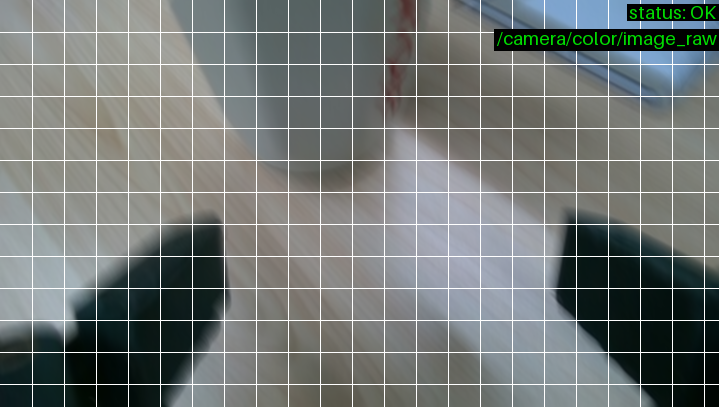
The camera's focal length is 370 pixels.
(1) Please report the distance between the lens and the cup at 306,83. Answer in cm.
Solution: approximately 10.3 centimeters
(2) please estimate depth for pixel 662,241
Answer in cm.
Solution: approximately 14.4 centimeters
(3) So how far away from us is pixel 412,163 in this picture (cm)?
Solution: approximately 15.9 centimeters
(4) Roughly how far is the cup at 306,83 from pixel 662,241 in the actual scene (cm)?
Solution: approximately 14.9 centimeters
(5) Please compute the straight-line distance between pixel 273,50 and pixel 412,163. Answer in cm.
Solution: approximately 8.3 centimeters
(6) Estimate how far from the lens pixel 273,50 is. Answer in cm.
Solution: approximately 9.3 centimeters
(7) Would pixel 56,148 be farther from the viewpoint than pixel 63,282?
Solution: yes
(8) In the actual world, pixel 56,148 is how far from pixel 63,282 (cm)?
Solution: approximately 6.3 centimeters
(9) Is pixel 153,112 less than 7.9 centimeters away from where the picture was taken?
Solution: no
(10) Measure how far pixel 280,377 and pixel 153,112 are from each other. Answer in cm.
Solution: approximately 12.9 centimeters
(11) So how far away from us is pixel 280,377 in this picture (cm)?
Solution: approximately 11.7 centimeters
